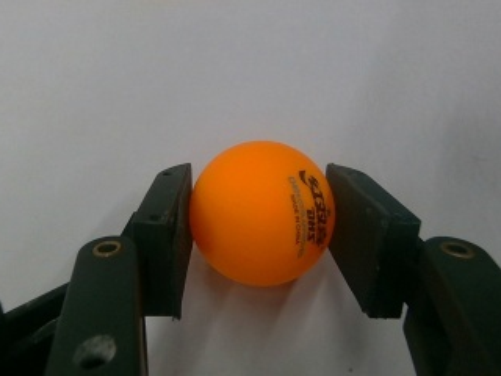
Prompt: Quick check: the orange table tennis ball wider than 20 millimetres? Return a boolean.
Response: true

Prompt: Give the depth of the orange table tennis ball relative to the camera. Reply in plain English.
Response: The range from the camera to the orange table tennis ball is 72 millimetres.

